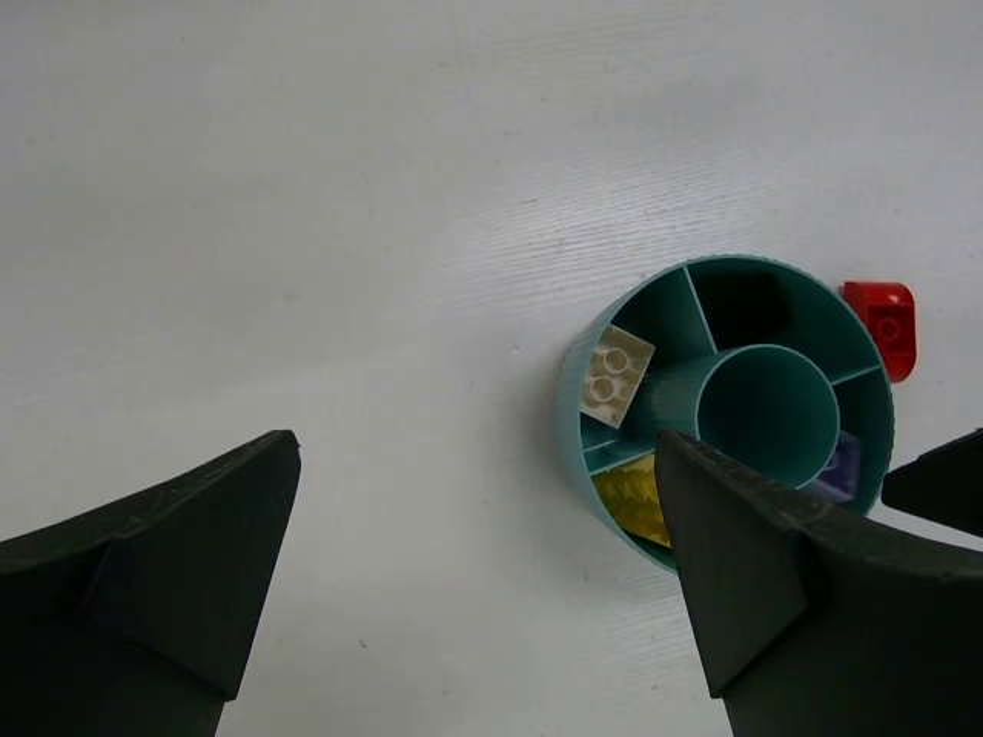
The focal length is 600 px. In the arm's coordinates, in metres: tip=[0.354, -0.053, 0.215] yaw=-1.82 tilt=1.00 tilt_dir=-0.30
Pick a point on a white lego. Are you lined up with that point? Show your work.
White lego: at (619, 361)
Spot straight below the gripper: (461, 441)
Error right in the image ≈ 0.082 m
Error up in the image ≈ 0.040 m
Image right, in the arm's axes = (cos(yaw), sin(yaw)) = (cos(-1.82), sin(-1.82)) = (-0.247, -0.969)
Image up, in the arm's axes = (-sin(yaw), cos(yaw)) = (0.969, -0.247)
Move = error right × image right + error up × image up = 0.082 × (-0.247, -0.969) + 0.040 × (0.969, -0.247) = (0.019, -0.089) m
Target = tip + move = (0.354, -0.053) + (0.019, -0.089) = (0.373, -0.142) m
Length of the move = √(0.019² + (-0.089)²) = 0.091 m
Lined up (within 0.02 m)? 0.091 ≥ 0.02, so no
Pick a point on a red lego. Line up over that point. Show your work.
Red lego: at (882, 303)
Spot straight below the gripper: (461, 441)
Error right in the image ≈ 0.248 m
Error up in the image ≈ 0.077 m
Image right, in the arm's axes = (cos(yaw), sin(yaw)) = (cos(-1.82), sin(-1.82)) = (-0.247, -0.969)
Image up, in the arm's axes = (-sin(yaw), cos(yaw)) = (0.969, -0.247)
Move = error right × image right + error up × image up = 0.248 × (-0.247, -0.969) + 0.077 × (0.969, -0.247) = (0.013, -0.259) m
Target = tip + move = (0.354, -0.053) + (0.013, -0.259) = (0.367, -0.312) m
Length of the move = √(0.013² + (-0.259)²) = 0.259 m
Lined up before moving (within 0.02 m)? 0.259 ≥ 0.02, so no
